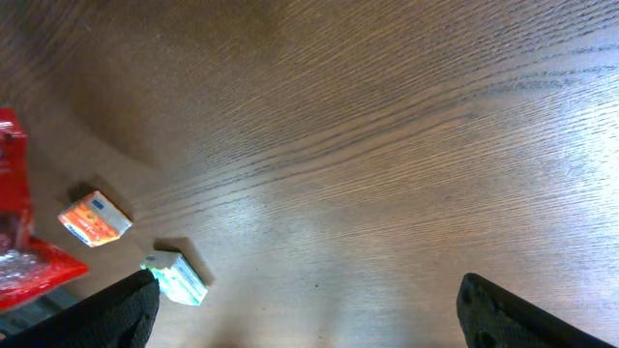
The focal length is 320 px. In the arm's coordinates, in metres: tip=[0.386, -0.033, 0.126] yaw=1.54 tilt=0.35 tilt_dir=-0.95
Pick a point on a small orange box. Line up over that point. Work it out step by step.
Small orange box: at (93, 218)
Going straight down, the gripper lands at: (366, 108)
Error right in the picture ~ -0.269 m
Error up in the picture ~ -0.152 m
Picture right, in the arm's axes = (cos(yaw), sin(yaw)) = (cos(1.54), sin(1.54)) = (0.031, 1.000)
Picture up, in the arm's axes = (-sin(yaw), cos(yaw)) = (-1.000, 0.031)
Move = error right * picture right + error up * picture up = -0.269 * (0.031, 1.000) + (-0.152) * (-1.000, 0.031) = (0.144, -0.274) m
Goal = tip + move = (0.386, -0.033) + (0.144, -0.274) = (0.530, -0.307) m
Length of the move = sqrt(0.144**2 + (-0.274)**2) = 0.310 m
Lined up to begin with (within 0.02 m)? 0.310 >= 0.02, so no
